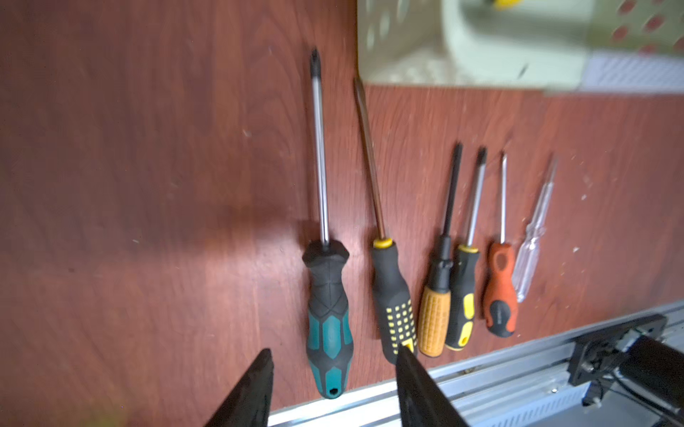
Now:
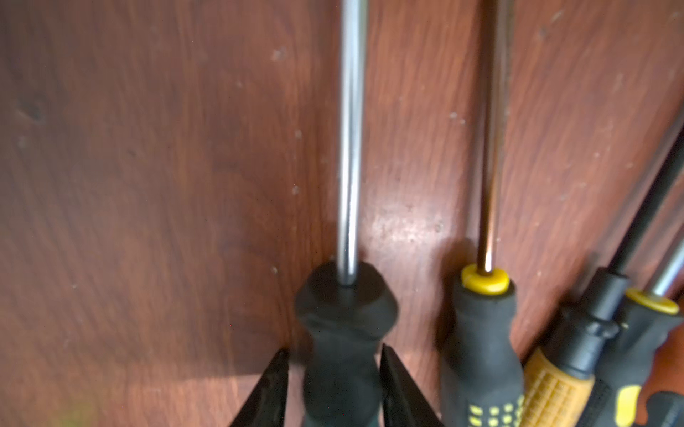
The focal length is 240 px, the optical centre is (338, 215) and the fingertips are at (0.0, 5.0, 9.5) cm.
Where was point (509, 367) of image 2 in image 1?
[399, 283]
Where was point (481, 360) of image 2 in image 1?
[386, 282]
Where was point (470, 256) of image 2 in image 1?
[376, 233]
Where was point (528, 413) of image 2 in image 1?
[421, 318]
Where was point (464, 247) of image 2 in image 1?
[373, 230]
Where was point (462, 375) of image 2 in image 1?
[379, 292]
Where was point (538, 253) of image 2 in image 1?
[411, 230]
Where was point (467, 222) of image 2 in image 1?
[371, 217]
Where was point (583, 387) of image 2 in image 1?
[445, 297]
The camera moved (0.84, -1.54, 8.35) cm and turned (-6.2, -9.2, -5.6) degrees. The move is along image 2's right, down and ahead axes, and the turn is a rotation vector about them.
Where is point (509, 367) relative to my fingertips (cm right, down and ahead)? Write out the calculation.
Match in image 1: (399, 283)
Lens distortion: small
With the camera's turn undone = (399, 283) rotated by (6.2, 9.2, 5.6) degrees = (434, 266)
Shift in y = 266 - 367 = -101 px
Pixels from centre = 266 - 215 = 51 px
Depth = (focal length * move down - pixels from centre * move ahead) / shift = (240 * (-1.54) - 51 * 8.35) / (-101) = (-369.6 - 425.85) / (-101) = -795.45 / (-101) = 7.9 cm
Right of the camera: about 5.6 cm
Down from the camera: about 4.7 cm
From the fingertips = (right, down, depth) - fingertips = (5.6, 4.7, 7.9) - (0.0, 5.0, 9.5) = (5.6, -0.3, -1.6) cm
Between the fingers? no
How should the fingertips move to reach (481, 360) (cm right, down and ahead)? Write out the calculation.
Match in image 1: (386, 282)
Lens distortion: small
With the camera's turn undone = (386, 282) rotated by (6.2, 9.2, 5.6) degrees = (420, 263)
Shift in y = 263 - 360 = -97 px
Pixels from centre = 263 - 215 = 48 px
Depth = (focal length * move down - pixels from centre * move ahead) / shift = (240 * (-1.54) - 48 * 8.35) / (-97) = (-369.6 - 400.8) / (-97) = -770.4 / (-97) = 7.9 cm
Right of the camera: about 4.8 cm
Down from the camera: about 4.5 cm
From the fingertips = (right, down, depth) - fingertips = (4.8, 4.5, 7.9) - (0.0, 5.0, 9.5) = (4.8, -0.5, -1.6) cm
Between the fingers? maybe
